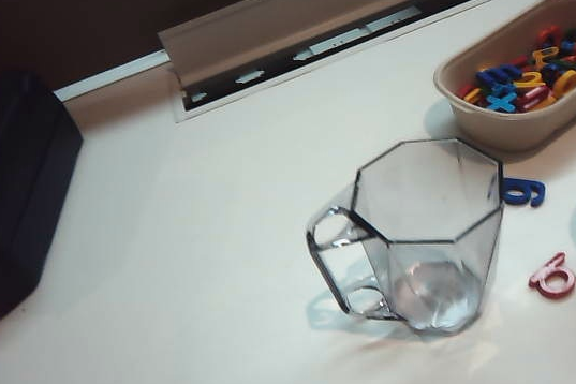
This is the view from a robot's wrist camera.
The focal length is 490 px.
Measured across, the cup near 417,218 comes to 92 mm.
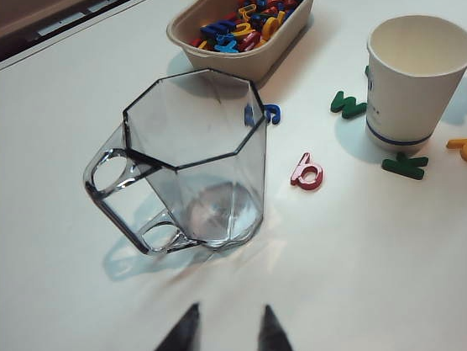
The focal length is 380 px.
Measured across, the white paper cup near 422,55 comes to 65 mm.
